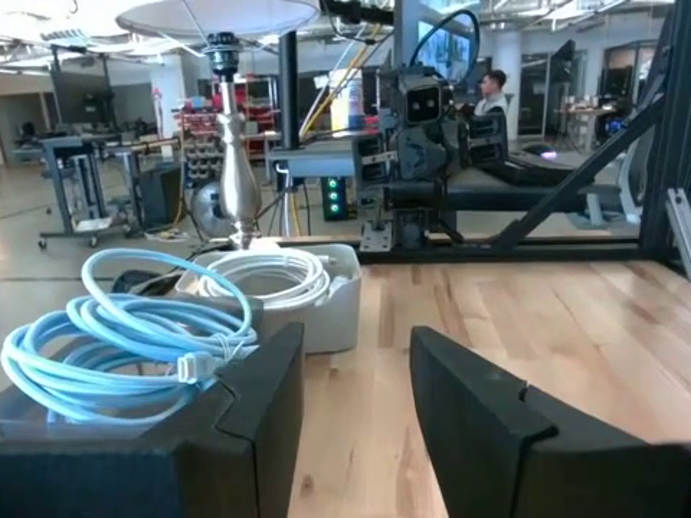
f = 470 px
Estimate the camera's range to point 680,248. Answer in millimeters. No need to be exact. Answer: Around 558mm
Need the farther of point 249,212 and point 292,409 from the camera. Answer: Point 249,212
Estimate the distance that separates point 249,212 and point 520,354. Answer in millimeters. No need to be exact. Answer: Around 402mm
I'm trying to tell which is farther from the camera, point 245,200 or point 360,488. Answer: Point 245,200
Verify: point 520,354 has smaller depth from the camera than point 172,340. Return a boolean. Answer: False
Quick check: how far is point 360,488 from point 172,340 (millimeters)? No need to be exact. Answer: Around 147mm
